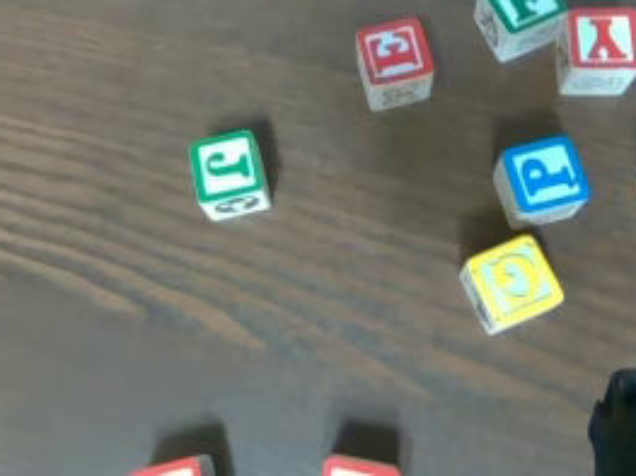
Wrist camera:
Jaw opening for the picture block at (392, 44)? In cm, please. 3.2 centimeters
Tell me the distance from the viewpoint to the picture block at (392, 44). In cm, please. 36.5 centimeters
